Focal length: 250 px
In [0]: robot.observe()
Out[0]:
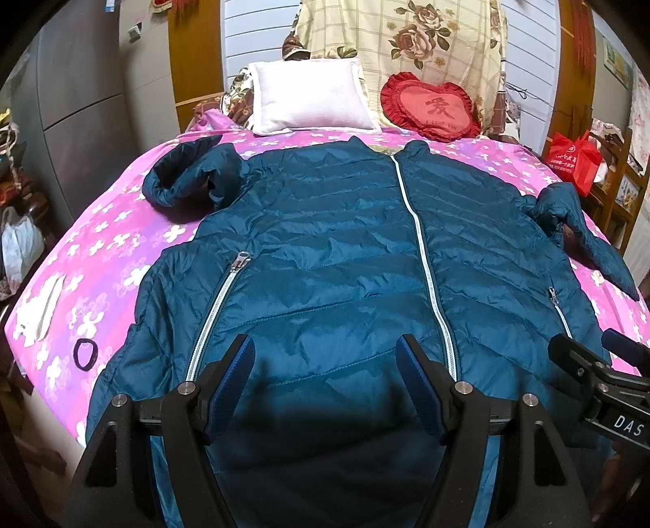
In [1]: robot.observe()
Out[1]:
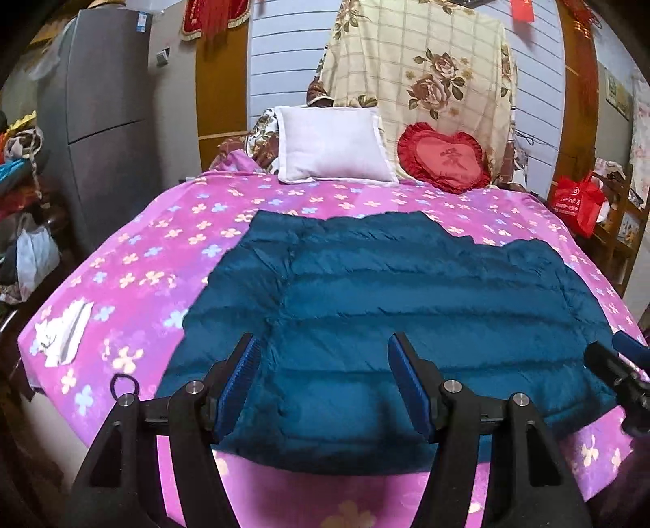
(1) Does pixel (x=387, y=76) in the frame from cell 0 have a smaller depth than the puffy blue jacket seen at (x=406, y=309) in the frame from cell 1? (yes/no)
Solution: No.
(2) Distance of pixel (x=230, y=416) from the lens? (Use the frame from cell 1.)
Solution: 7.1cm.
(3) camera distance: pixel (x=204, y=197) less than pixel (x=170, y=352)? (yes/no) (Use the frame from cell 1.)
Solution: No.
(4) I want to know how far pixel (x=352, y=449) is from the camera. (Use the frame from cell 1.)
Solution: 13.7cm.
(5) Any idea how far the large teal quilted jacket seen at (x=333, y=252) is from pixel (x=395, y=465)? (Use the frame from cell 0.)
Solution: 18.5cm.
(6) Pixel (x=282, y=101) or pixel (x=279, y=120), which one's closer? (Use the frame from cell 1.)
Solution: Pixel (x=279, y=120).
